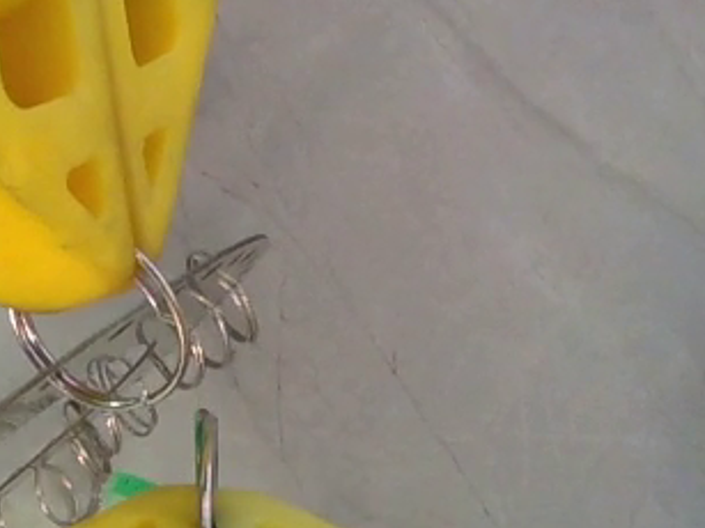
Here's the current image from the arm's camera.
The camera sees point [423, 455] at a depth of 29 cm.
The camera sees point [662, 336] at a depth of 36 cm.
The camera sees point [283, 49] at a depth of 35 cm.
